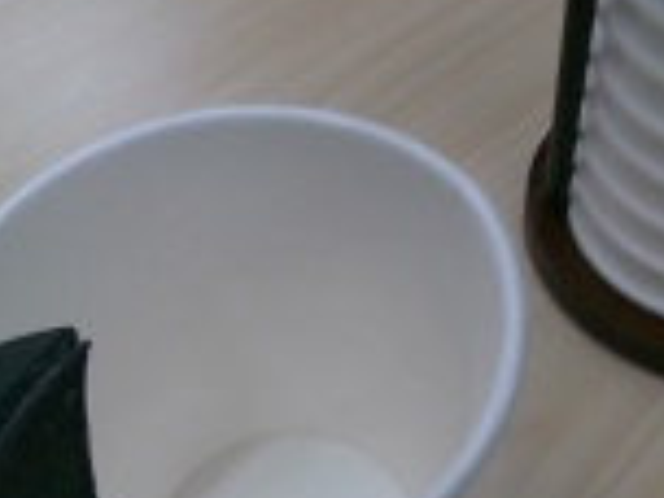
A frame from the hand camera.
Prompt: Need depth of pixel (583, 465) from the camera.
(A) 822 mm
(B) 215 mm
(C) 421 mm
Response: (B) 215 mm

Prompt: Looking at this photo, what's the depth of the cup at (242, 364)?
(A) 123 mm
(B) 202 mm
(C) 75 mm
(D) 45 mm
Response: (B) 202 mm

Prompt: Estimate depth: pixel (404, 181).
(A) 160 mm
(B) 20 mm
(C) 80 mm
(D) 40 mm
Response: (A) 160 mm

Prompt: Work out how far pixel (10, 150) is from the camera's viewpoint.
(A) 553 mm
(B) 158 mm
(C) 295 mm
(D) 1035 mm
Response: (C) 295 mm

